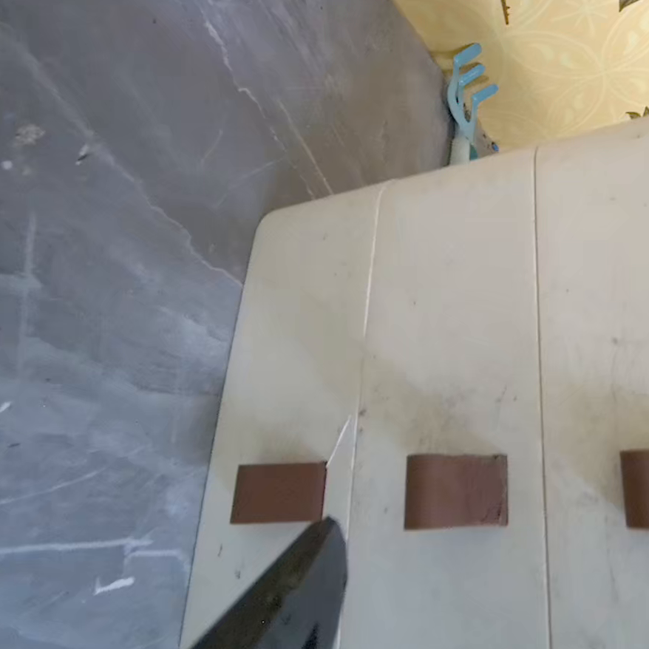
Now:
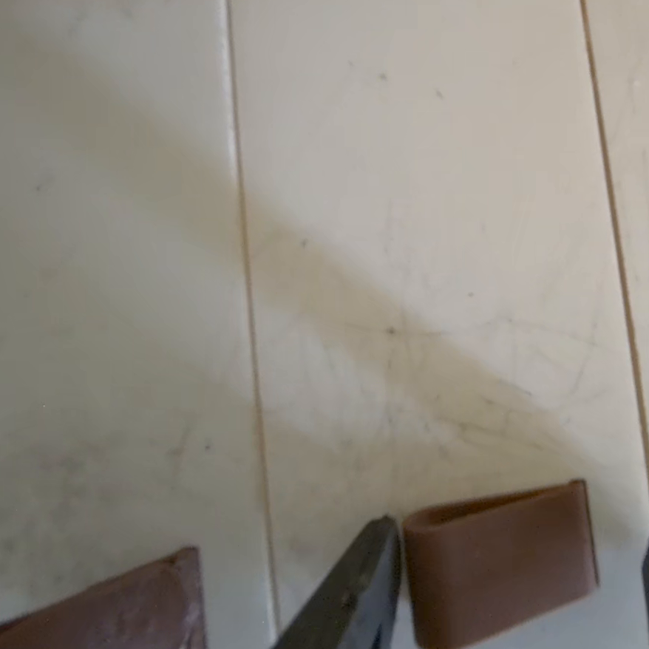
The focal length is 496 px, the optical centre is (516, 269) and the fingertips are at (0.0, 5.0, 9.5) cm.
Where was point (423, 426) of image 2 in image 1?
[634, 400]
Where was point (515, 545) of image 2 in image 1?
out of view
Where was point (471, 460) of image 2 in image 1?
out of view
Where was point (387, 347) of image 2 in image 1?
[612, 350]
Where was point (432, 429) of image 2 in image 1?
[639, 402]
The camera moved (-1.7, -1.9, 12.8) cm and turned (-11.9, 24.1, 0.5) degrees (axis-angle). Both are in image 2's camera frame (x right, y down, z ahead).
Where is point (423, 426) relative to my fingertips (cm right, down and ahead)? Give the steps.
Same point in image 1: (634, 400)
Lens distortion: small
With the camera's turn undone = (634, 400) rotated by (11.9, -24.1, -0.5) degrees = (422, 292)
Parallax in y = 292 - 426 = -134 px
Pixels from centre = 292 - 269 = 23 px
Depth = (focal length · move down - pixels from centre · move ahead) / parallax = (496 · (-1.9) - 23 · 12.8) / (-134) = (-942.4 - 294.4) / (-134) = -1236.8 / (-134) = 9.2 cm
Right of the camera ≈ -1.7 cm
Down from the camera ≈ 2.7 cm
Offset = (right, down, depth) - fingertips = (-1.7, 2.7, 9.2) - (0.0, 5.0, 9.5) = (-1.7, -2.3, -0.3) cm
Between the fingers? no
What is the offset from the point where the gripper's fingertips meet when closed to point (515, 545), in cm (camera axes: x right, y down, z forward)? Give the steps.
Same point in image 1: out of view, so can't triangulate
Depth ≈ 9.1 cm
Right of the camera ≈ 0.0 cm
Down from the camera ≈ 4.7 cm
Offset = (right, down, depth) - fingertips = (0.0, 4.7, 9.1) - (0.0, 5.0, 9.5) = (0.0, -0.3, -0.4) cm
Between the fingers? yes
